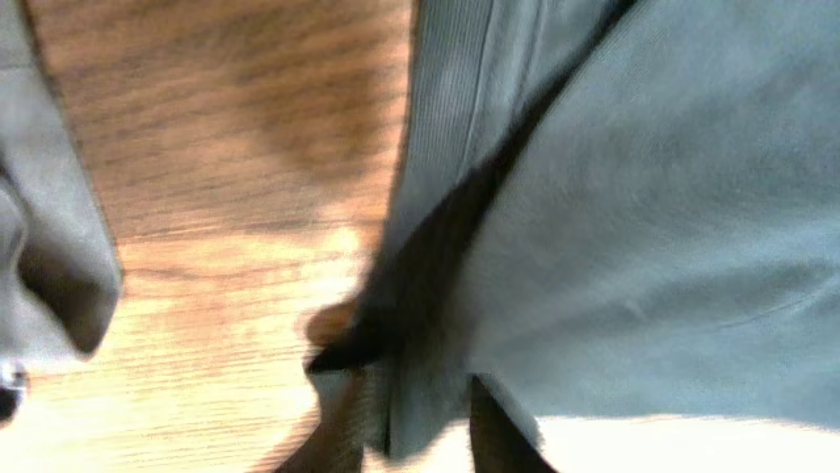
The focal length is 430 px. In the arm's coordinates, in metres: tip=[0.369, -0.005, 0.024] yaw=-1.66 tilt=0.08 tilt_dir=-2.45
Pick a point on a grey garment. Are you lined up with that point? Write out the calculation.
Grey garment: pixel (59, 268)
Where the gripper would land: (413, 309)
Gap right in the image: about -0.087 m
Gap up in the image: about 0.018 m
Image right, in the arm's axes = (cos(yaw), sin(yaw)) = (cos(-1.66), sin(-1.66)) = (-0.089, -0.996)
Image up, in the arm's axes = (-sin(yaw), cos(yaw)) = (0.996, -0.089)
Move = gap right * image right + gap up * image up = -0.087 * (-0.089, -0.996) + 0.018 * (0.996, -0.089) = (0.026, 0.085) m
Goal = tip + move = (0.369, -0.005) + (0.026, 0.085) = (0.395, 0.080) m
Length of the move = sqrt(0.026^2 + 0.085^2) = 0.089 m
Lined up (within 0.02 m)? 0.089 >= 0.02, so no
